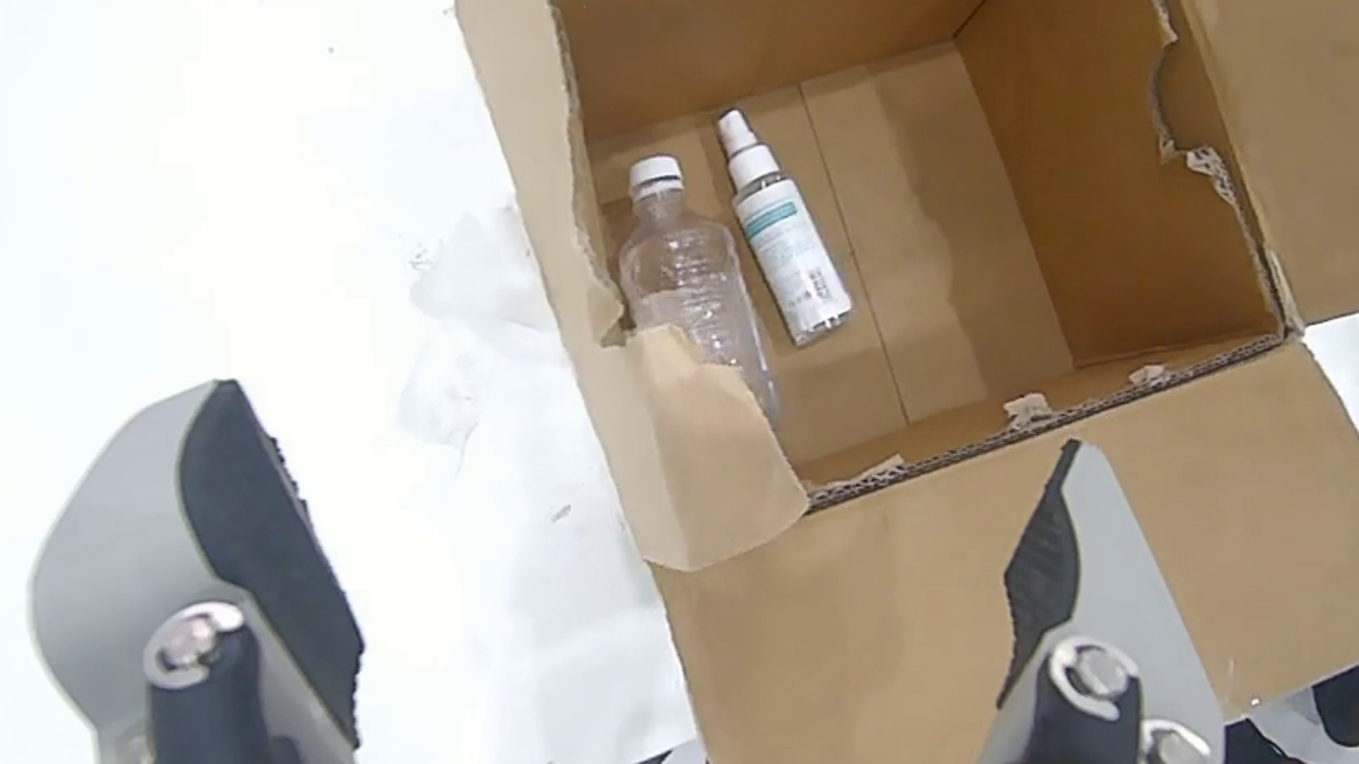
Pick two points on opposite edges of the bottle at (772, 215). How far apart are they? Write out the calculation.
Real size ≈ 13.9 cm
Endpoints: (724, 114), (827, 331)
Apparent size = √((827 - 724)² + (331 - 114)²) = 240 px
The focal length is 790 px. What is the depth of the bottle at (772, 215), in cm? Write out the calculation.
Distance = focal length × real size / apparent size = 790 × 13.9 / 240 = 45.8 cm
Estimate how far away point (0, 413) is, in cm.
42.0
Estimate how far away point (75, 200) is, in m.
0.435
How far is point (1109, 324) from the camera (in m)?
0.435
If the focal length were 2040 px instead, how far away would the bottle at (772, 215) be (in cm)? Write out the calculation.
Distance = focal length × real size / apparent size = 2040 × 13.9 / 240 = 118.2 cm
